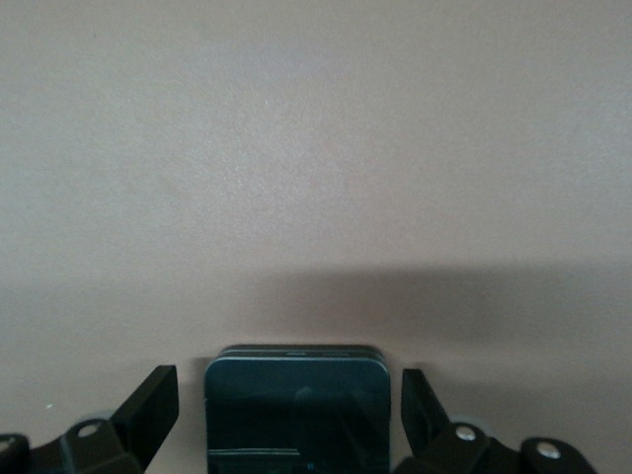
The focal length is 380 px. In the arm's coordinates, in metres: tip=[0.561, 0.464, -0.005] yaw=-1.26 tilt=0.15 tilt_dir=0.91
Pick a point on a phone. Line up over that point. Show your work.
Phone: pixel (296, 410)
Spot straight below the gripper: (293, 377)
Gap right in the picture ≈ 0.005 m
Gap up in the picture ≈ -0.005 m
Picture right, in the arm's axes = (cos(yaw), sin(yaw)) = (cos(-1.26), sin(-1.26)) = (0.306, -0.952)
Picture up, in the arm's axes = (-sin(yaw), cos(yaw)) = (0.952, 0.306)
Move = gap right × picture right + gap up × picture up = 0.005 × (0.306, -0.952) + (-0.005) × (0.952, 0.306) = (-0.003, -0.006) m
Goal = tip + move = (0.561, 0.464) + (-0.003, -0.006) = (0.558, 0.458) m
Distance to move = √((-0.003)² + (-0.006)²) = 0.007 m
Lined up before the move (within 0.02 m)? 0.007 < 0.02, so yes
